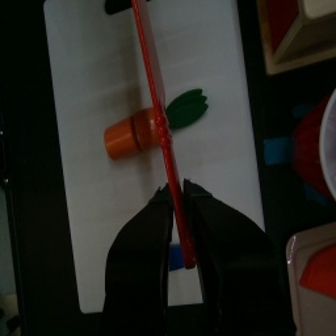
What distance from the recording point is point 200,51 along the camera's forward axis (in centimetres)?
26.3

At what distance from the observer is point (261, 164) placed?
251 millimetres

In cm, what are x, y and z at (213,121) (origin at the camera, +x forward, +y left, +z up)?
(26.0, -5.6, 4.3)

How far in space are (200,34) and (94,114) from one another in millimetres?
162

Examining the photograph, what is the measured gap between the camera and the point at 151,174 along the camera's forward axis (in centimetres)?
27.4

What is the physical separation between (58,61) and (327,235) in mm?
392

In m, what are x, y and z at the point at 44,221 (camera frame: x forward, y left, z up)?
(0.301, 0.184, -0.060)

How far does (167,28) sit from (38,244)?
296 mm

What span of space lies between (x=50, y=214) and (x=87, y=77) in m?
0.158

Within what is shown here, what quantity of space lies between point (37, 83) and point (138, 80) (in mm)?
156

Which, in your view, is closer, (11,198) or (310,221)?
(310,221)

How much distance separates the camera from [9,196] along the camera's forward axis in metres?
0.312

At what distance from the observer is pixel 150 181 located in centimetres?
27.4

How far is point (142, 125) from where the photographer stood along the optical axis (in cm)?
25.0

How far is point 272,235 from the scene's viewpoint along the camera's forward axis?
0.250 metres

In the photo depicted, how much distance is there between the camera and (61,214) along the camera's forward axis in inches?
11.75

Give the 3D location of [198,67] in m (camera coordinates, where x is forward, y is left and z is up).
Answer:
(0.263, -0.038, 0.095)

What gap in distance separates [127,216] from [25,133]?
0.182m

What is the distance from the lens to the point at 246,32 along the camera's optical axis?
255 mm
